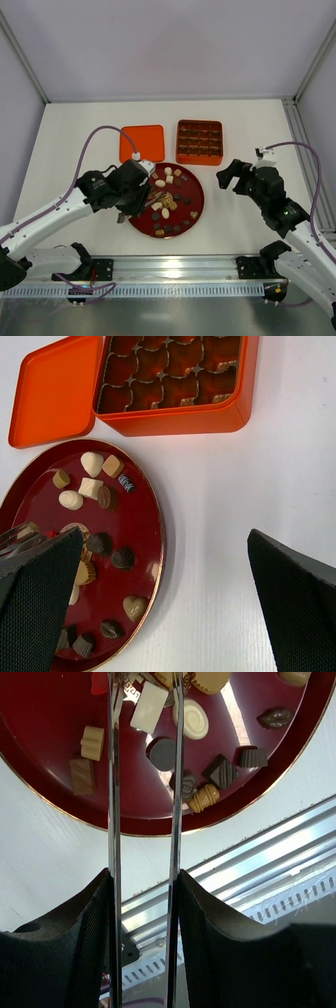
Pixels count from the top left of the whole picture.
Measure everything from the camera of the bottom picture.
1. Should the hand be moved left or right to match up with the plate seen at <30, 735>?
left
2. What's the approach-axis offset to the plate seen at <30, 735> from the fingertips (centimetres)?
14.7 centimetres
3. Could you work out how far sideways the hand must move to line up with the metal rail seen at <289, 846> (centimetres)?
right: 16.9 centimetres
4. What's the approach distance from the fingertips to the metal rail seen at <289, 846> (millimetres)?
118 millimetres
